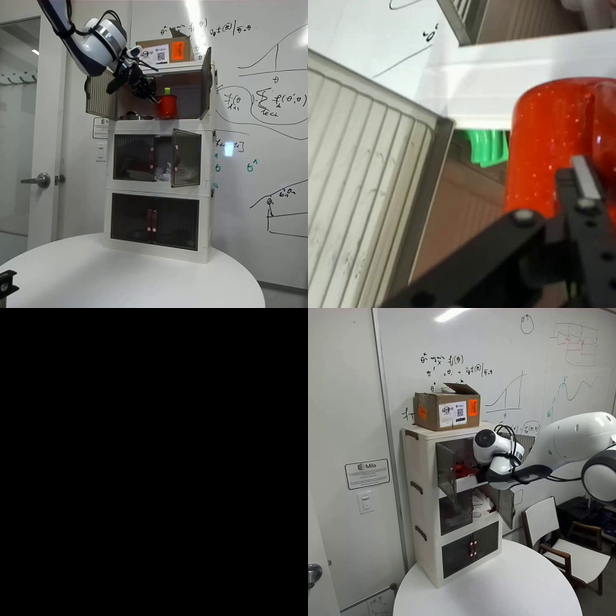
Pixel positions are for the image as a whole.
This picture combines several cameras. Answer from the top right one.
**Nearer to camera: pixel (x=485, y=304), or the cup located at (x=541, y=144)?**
pixel (x=485, y=304)

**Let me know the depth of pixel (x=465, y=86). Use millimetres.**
about 333 millimetres

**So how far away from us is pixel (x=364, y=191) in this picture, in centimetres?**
about 30.2 centimetres

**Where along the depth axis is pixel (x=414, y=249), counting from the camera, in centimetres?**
about 32.1 centimetres

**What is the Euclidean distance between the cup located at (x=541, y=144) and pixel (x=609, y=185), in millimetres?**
about 35 millimetres

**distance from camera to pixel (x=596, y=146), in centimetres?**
about 15.9 centimetres

